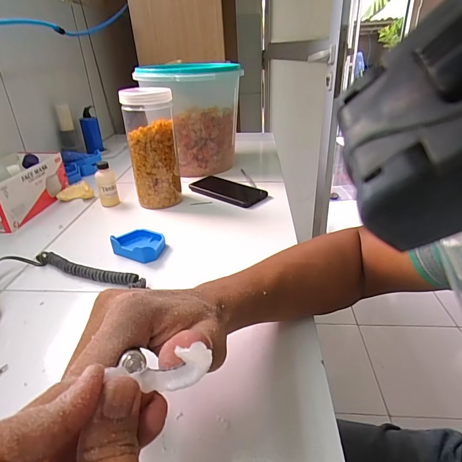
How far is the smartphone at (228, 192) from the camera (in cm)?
71.6
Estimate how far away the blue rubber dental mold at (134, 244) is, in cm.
51.2
